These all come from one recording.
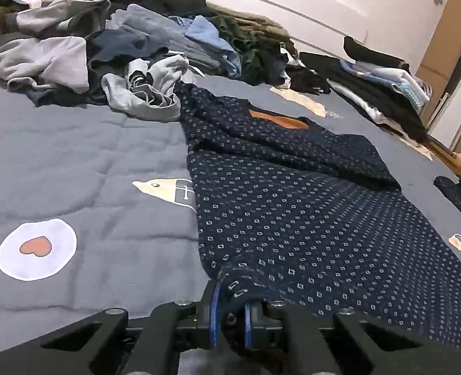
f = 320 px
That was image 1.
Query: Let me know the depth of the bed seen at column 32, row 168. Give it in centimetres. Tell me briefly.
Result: 29.1 cm, roughly.
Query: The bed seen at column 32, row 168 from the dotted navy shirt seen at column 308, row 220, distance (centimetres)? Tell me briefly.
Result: approx 31.0 cm
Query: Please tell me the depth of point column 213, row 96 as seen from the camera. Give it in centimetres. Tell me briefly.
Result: About 52.1 cm from the camera.
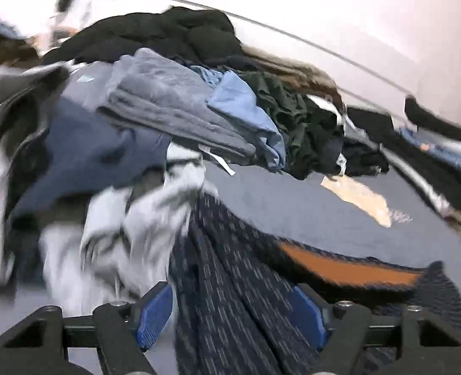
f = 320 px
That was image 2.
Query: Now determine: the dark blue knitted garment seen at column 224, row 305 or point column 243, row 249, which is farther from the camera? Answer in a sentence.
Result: My answer is point column 243, row 249.
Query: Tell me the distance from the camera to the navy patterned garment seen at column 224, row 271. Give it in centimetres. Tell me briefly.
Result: Roughly 27.9 cm from the viewpoint.
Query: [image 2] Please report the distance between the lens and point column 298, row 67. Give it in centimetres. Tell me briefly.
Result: Roughly 124.4 cm.
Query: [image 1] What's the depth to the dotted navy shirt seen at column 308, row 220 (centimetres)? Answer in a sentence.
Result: I'd estimate 35.4 cm.
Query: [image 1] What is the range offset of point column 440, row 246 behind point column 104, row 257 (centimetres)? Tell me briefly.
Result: Around 19.5 cm, I think.
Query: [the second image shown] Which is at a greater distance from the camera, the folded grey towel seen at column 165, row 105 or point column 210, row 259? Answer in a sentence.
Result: The folded grey towel seen at column 165, row 105 is further away.
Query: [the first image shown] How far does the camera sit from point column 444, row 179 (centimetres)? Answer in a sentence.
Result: It's roughly 72.1 cm from the lens.
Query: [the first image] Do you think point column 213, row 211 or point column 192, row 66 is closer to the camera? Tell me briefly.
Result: Closer: point column 213, row 211
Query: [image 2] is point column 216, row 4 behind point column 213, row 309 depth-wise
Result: Yes.
